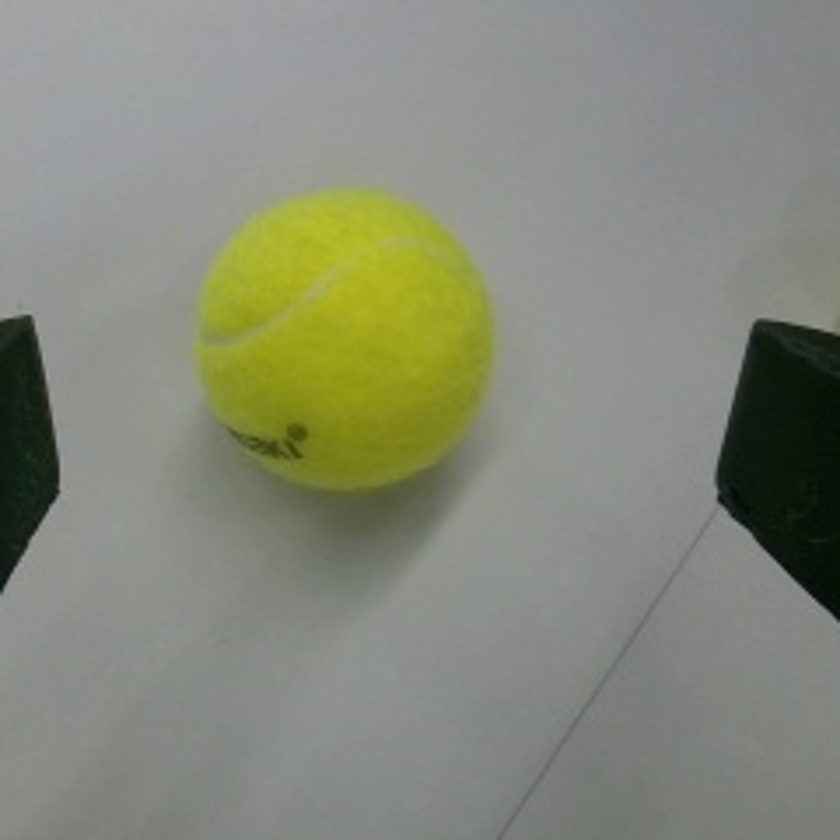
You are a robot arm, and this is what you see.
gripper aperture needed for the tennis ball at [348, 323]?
Approximately 0.060 metres.
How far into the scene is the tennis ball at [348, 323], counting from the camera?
Approximately 0.140 metres.
